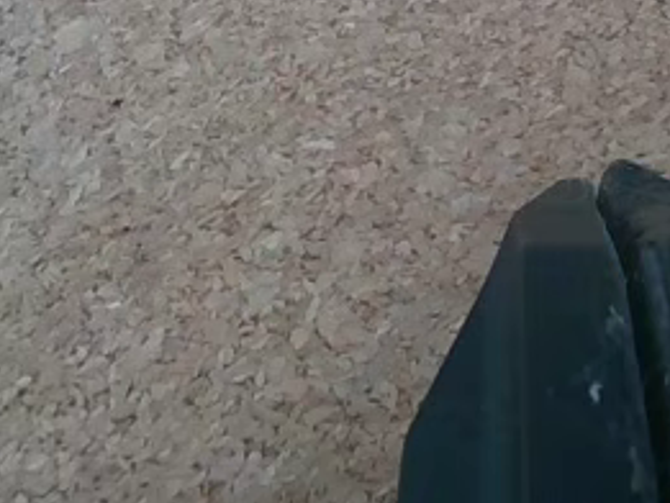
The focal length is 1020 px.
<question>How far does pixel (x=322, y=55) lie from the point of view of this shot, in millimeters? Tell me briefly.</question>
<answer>The depth at pixel (x=322, y=55) is 126 mm.</answer>
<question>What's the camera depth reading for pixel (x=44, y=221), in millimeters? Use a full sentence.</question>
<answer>The distance between the camera and pixel (x=44, y=221) comes out to 121 mm.</answer>
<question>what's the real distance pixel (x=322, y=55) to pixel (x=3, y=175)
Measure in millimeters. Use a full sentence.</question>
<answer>Taking depth into account, pixel (x=322, y=55) and pixel (x=3, y=175) are 39 mm apart.</answer>
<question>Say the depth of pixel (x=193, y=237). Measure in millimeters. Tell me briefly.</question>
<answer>Pixel (x=193, y=237) sits 115 mm from the camera.</answer>
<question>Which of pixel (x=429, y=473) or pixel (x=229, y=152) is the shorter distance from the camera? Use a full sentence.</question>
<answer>Looking at pixel (x=429, y=473) and pixel (x=229, y=152), what sits nearer the lens is pixel (x=429, y=473).</answer>
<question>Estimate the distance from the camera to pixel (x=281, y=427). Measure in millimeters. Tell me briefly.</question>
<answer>In camera coordinates, pixel (x=281, y=427) has a depth of 101 mm.</answer>
